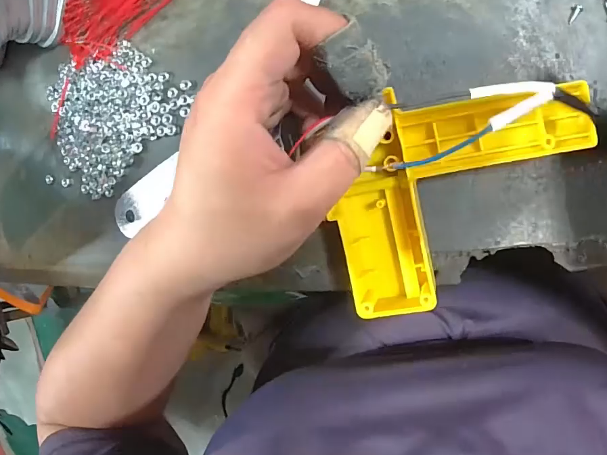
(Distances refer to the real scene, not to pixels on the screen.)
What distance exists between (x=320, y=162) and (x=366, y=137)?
0.020m

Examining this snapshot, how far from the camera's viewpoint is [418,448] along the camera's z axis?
0.163 metres

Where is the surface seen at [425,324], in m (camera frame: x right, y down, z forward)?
(0.082, 0.067, 0.270)

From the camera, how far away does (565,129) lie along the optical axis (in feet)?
0.574

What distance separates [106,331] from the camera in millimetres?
202

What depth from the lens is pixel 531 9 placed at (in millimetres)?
191

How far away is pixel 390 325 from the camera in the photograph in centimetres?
28.2

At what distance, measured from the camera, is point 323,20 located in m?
0.125

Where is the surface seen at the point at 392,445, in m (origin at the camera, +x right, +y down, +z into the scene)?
(0.038, 0.100, 0.168)

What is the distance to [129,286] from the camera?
0.189m

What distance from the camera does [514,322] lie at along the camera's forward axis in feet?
0.818

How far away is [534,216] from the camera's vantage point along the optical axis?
21.5cm

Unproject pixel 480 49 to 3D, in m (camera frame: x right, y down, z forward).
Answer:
(0.099, -0.101, 0.205)
